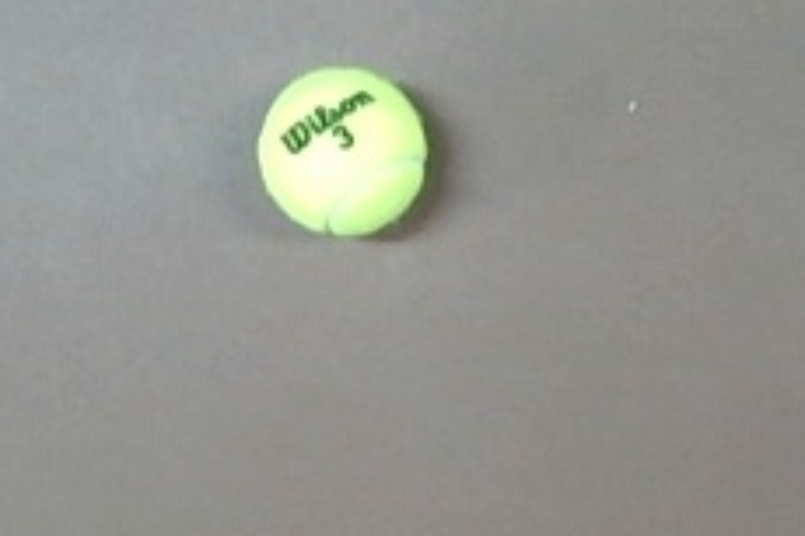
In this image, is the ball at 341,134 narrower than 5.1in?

Yes.

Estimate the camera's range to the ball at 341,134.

Approx. 21.1in.

